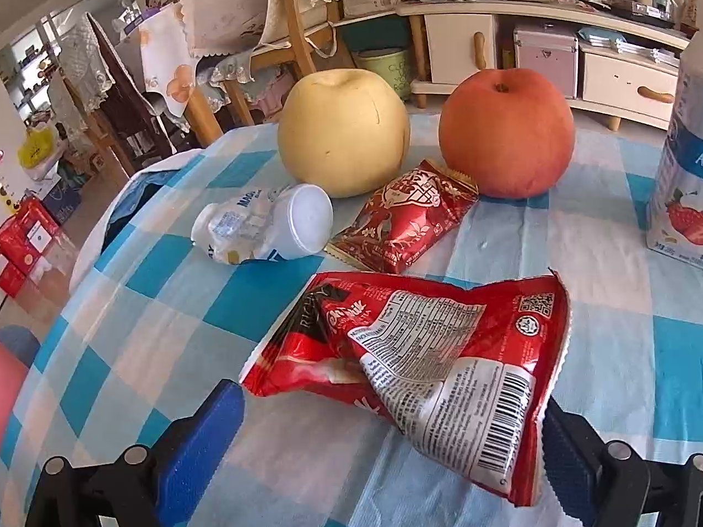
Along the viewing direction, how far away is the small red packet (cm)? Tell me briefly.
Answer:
Close to 15.2 cm.
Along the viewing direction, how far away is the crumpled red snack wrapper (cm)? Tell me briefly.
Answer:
Close to 10.4 cm.
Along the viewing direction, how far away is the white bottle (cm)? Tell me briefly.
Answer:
Close to 16.9 cm.
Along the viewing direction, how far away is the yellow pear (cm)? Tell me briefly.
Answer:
Close to 16.0 cm.
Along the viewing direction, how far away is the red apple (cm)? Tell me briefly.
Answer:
Close to 14.0 cm.
